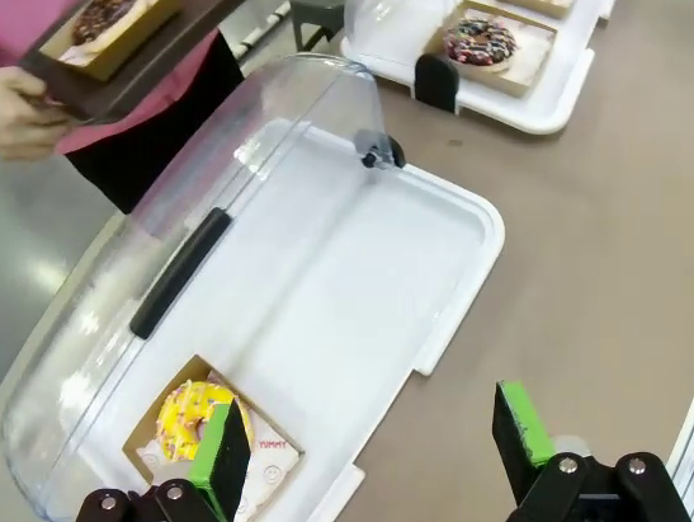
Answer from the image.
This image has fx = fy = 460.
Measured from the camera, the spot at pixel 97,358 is 25 cm away.
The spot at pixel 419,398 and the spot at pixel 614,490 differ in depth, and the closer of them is the spot at pixel 614,490.
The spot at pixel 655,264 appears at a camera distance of 41 cm.
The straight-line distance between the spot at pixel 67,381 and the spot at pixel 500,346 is 36 cm.
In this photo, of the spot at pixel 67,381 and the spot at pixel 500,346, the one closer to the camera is the spot at pixel 67,381.
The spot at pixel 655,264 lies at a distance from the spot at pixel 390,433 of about 32 cm.
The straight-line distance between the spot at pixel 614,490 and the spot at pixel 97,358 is 27 cm.
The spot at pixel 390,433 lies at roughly 39 cm from the camera.
